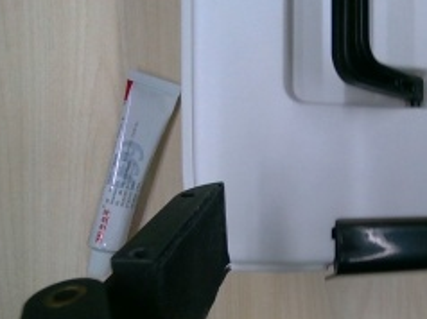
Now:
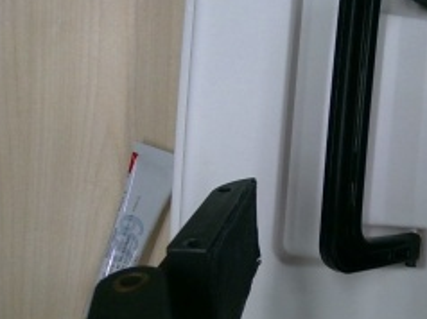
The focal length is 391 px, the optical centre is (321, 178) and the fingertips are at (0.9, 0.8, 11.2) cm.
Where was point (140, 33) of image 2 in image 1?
out of view
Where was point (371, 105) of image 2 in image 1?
out of view
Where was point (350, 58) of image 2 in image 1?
out of view
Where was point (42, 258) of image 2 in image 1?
[41, 191]
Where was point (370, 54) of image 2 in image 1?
out of view
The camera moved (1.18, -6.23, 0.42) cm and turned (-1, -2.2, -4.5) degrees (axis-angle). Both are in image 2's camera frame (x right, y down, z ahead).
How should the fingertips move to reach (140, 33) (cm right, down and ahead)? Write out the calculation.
Match in image 1: out of view, so can't triangulate
Estimated depth ≈ 26.0 cm
Right of the camera ≈ -12.1 cm
Down from the camera ≈ -9.8 cm
Offset = (right, down, depth) − fingertips = (-12.1, -9.8, 26.0) − (0.9, 0.8, 11.2) = (-13.0, -10.6, 14.8) cm
Between the fingers? no
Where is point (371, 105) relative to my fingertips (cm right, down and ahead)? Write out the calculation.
Match in image 1: out of view, so can't triangulate
Estimated depth ≈ 14.4 cm
Right of the camera = (x − centre x) × depth ÷ focal length = (371 − 321) × 14.4 ÷ 391 = 1.8 cm
Down from the camera = (y − centre y) × depth ÷ focal length = (105 − 178) × 14.4 ÷ 391 = -2.7 cm
Offset = (right, down, depth) − fingertips = (1.8, -2.7, 14.4) − (0.9, 0.8, 11.2) = (0.9, -3.5, 3.2) cm
Between the fingers? no
